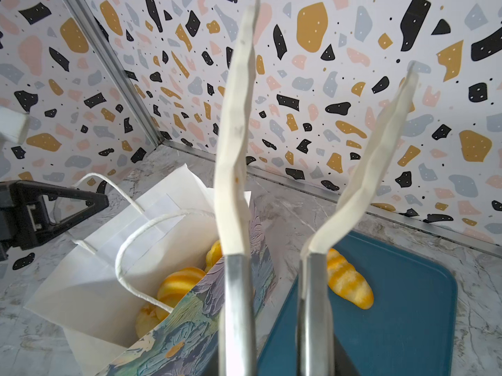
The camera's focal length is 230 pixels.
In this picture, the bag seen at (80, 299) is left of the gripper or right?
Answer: Left.
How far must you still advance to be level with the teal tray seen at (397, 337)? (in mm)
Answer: 196 millimetres.
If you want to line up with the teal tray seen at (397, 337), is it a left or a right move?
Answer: Right.
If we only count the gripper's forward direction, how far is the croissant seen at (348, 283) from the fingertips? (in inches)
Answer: 10.0 inches.
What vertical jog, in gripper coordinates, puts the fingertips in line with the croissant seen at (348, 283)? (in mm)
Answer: 217 millimetres down.
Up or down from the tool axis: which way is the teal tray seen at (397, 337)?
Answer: Down.
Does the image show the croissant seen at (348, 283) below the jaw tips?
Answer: Nope.
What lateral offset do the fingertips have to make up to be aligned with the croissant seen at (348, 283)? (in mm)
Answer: 128 millimetres to the right.
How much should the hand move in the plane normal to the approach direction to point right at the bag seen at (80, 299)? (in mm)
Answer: 216 millimetres to the left / 114 millimetres down.
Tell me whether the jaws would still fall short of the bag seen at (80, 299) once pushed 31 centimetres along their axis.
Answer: Nope.
